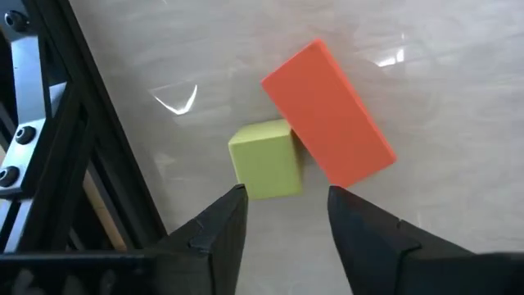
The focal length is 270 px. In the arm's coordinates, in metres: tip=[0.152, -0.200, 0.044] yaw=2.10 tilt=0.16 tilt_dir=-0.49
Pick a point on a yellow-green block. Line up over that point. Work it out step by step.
Yellow-green block: pixel (265, 160)
Going straight down, the gripper lands at: (290, 182)
Gap right in the picture ≈ -0.011 m
Gap up in the picture ≈ 0.010 m
Picture right, in the arm's axes = (cos(yaw), sin(yaw)) = (cos(2.10), sin(2.10)) = (-0.505, 0.863)
Picture up, in the arm's axes = (-sin(yaw), cos(yaw)) = (-0.863, -0.505)
Move = gap right × picture right + gap up × picture up = -0.011 × (-0.505, 0.863) + 0.010 × (-0.863, -0.505) = (-0.003, -0.015) m
Goal = tip + move = (0.152, -0.200) + (-0.003, -0.015) = (0.149, -0.215) m
Length of the move = √((-0.003)² + (-0.015)²) = 0.015 m
Lined up to begin with (within 0.02 m)? 0.015 < 0.02, so yes
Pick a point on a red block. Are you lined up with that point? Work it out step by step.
Red block: pixel (329, 114)
Going straight down, the gripper lands at: (290, 182)
Gap right in the picture ≈ 0.016 m
Gap up in the picture ≈ 0.029 m
Picture right, in the arm's axes = (cos(yaw), sin(yaw)) = (cos(2.10), sin(2.10)) = (-0.505, 0.863)
Picture up, in the arm's axes = (-sin(yaw), cos(yaw)) = (-0.863, -0.505)
Move = gap right × picture right + gap up × picture up = 0.016 × (-0.505, 0.863) + 0.029 × (-0.863, -0.505) = (-0.033, -0.001) m
Goal = tip + move = (0.152, -0.200) + (-0.033, -0.001) = (0.119, -0.201) m
Length of the move = √((-0.033)² + (-0.001)²) = 0.033 m
Lined up (within 0.02 m)? 0.033 ≥ 0.02, so no
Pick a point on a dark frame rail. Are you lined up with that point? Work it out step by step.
Dark frame rail: pixel (49, 147)
Going straight down, the gripper lands at: (290, 182)
Gap right in the picture ≈ -0.113 m
Gap up in the picture ≈ 0.014 m
Picture right, in the arm's axes = (cos(yaw), sin(yaw)) = (cos(2.10), sin(2.10)) = (-0.505, 0.863)
Picture up, in the arm's axes = (-sin(yaw), cos(yaw)) = (-0.863, -0.505)
Move = gap right × picture right + gap up × picture up = -0.113 × (-0.505, 0.863) + 0.014 × (-0.863, -0.505) = (0.045, -0.105) m
Goal = tip + move = (0.152, -0.200) + (0.045, -0.105) = (0.197, -0.305) m
Length of the move = √(0.045² + (-0.105)²) = 0.114 m
Lined up (within 0.02 m)? 0.114 ≥ 0.02, so no
